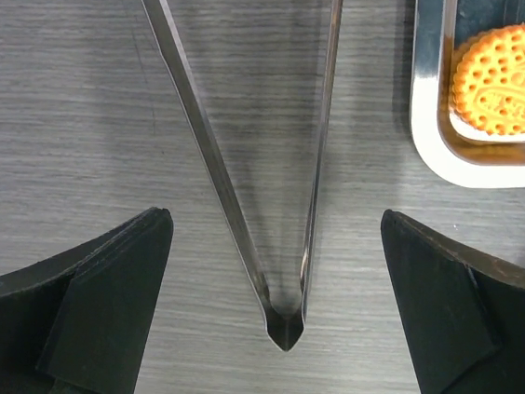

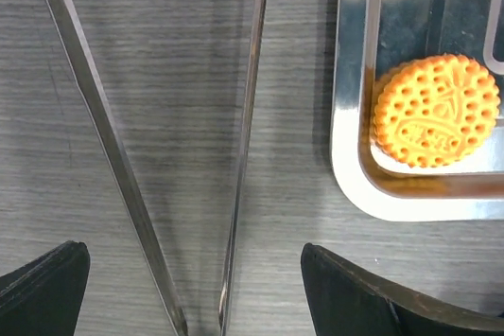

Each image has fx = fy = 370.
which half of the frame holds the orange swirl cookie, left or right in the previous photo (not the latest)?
Right.

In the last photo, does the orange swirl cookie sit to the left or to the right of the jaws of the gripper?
Right.

